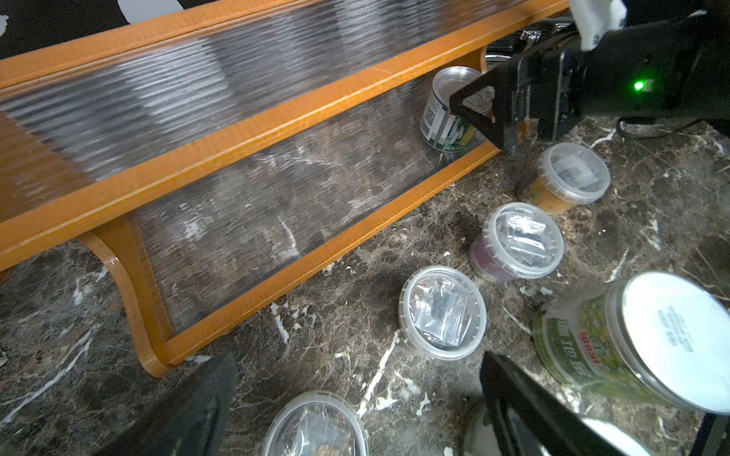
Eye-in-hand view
Prompt: the depth at point (411,337) in m?
Response: I'd say 0.198 m.

Prompt: How far into the scene is point (64,341), counting from the camera in m?
Response: About 0.239 m from the camera.

Prompt: Range to point (184,228) in m?
Response: Point (184,228) sits about 0.291 m away.

Prompt: which one is more distant point (649,302) or point (265,223)
Response: I think point (265,223).

Prompt: What is the Euclidean distance between point (649,302) and point (184,228) in m?
Response: Somewhere around 0.415 m.

